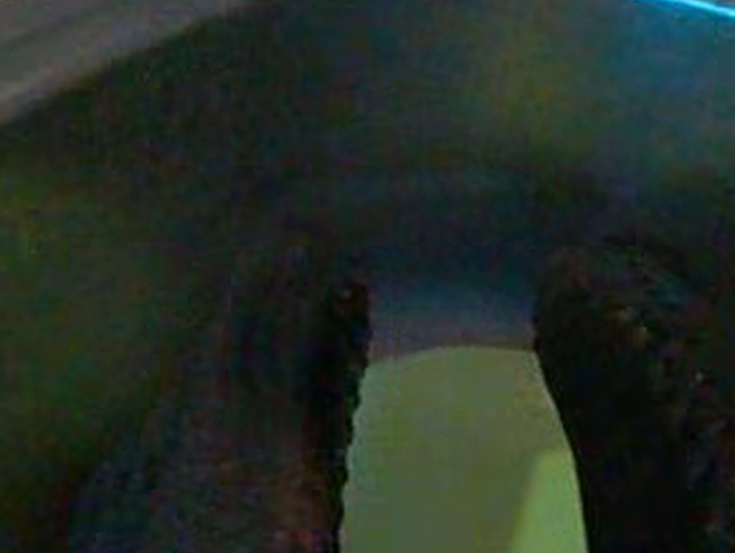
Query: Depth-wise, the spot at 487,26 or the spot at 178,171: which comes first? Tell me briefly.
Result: Should be the spot at 178,171.
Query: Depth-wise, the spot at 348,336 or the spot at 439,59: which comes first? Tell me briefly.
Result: Should be the spot at 348,336.
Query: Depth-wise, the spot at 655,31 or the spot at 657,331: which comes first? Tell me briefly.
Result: Should be the spot at 657,331.
